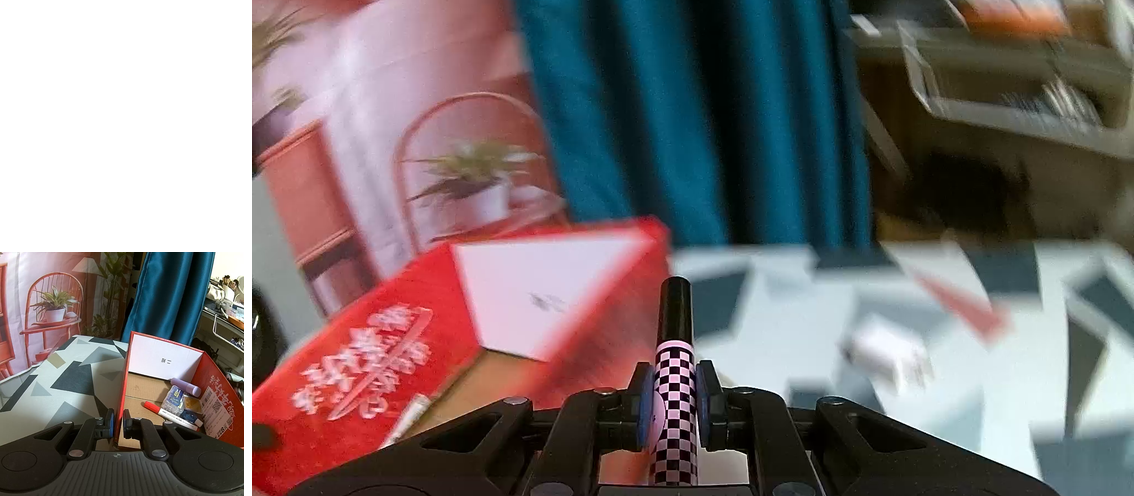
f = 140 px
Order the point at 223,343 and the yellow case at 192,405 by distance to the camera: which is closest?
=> yellow case at 192,405
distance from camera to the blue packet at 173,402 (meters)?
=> 0.310
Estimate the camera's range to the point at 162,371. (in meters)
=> 0.396
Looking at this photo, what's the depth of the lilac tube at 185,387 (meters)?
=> 0.341
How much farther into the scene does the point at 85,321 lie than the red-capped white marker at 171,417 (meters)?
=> 0.725
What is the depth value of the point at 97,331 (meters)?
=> 1.156
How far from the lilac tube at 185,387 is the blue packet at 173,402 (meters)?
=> 0.064
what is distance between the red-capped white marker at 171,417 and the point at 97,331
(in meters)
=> 1.034
